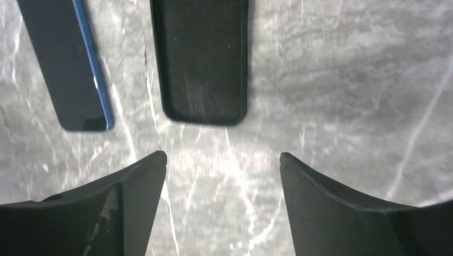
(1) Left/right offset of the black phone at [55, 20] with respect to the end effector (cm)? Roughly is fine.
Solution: left: 16 cm
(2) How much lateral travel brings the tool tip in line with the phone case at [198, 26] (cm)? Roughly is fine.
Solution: left: 2 cm
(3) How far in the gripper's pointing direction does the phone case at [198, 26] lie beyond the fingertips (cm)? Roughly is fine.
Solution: about 10 cm
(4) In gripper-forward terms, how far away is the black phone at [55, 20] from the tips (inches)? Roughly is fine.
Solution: about 5 in
